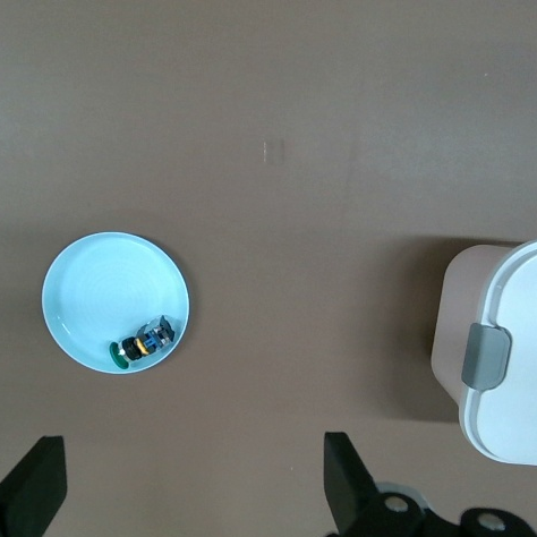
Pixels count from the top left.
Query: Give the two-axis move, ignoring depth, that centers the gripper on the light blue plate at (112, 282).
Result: Left by 137 mm, up by 19 mm.
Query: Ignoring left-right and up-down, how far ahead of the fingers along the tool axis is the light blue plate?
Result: 408 mm.
